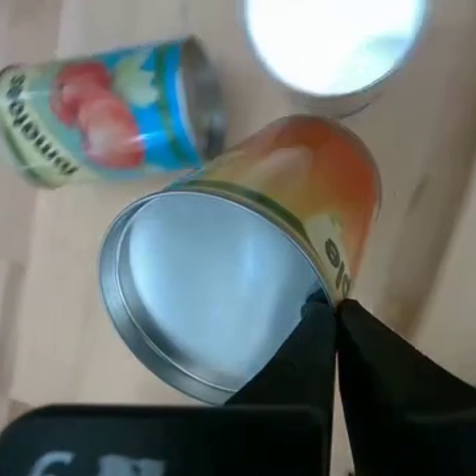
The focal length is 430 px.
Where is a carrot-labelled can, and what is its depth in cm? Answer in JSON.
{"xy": [230, 245], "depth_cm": 11.9}
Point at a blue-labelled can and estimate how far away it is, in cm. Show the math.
Location: (110, 117)
Edges: (98, 53), (118, 178)
Apparent span = sqrt((118 - 98)^2 + (178 - 53)^2) = 127 px
True span: about 6.1 cm
Depth = focal length * true span / apparent span = 430 * 6.1 / 127 = 20.7 cm
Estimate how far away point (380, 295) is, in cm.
27.4
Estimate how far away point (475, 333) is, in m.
0.225
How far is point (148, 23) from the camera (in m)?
0.254
